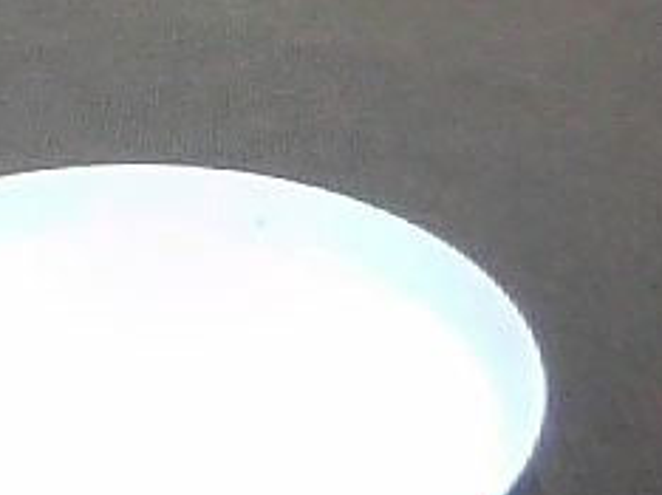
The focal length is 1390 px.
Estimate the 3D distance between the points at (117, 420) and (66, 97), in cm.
21.8
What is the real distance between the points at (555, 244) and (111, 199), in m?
0.128
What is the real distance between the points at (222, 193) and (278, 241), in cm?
2.2
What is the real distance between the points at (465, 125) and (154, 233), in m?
0.141
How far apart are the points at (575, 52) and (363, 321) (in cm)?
23.8
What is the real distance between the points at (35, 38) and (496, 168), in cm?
20.9
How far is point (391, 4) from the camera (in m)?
0.606
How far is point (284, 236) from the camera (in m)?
0.387
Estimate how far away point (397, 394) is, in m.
0.326
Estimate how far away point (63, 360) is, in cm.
33.9
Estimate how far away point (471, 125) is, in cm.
48.2
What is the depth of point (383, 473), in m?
0.299
